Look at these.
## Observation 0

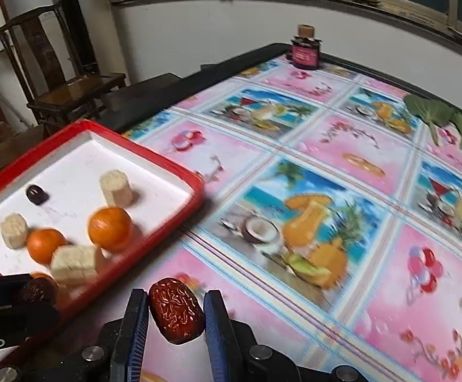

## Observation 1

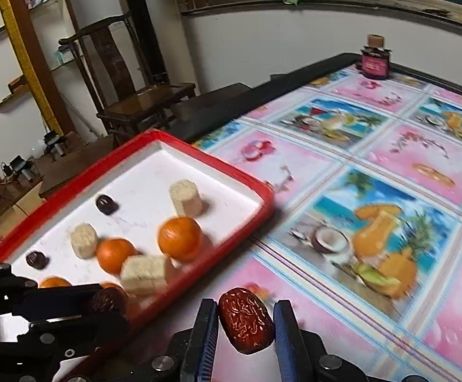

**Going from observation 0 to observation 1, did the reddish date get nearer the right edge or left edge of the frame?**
Right edge

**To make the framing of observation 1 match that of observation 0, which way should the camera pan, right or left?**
Right

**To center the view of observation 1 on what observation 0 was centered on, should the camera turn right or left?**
Right

